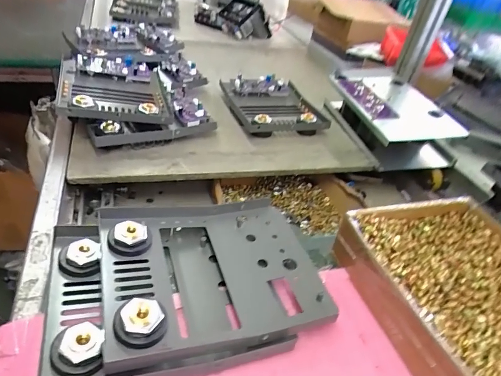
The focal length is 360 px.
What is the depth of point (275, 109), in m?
0.64
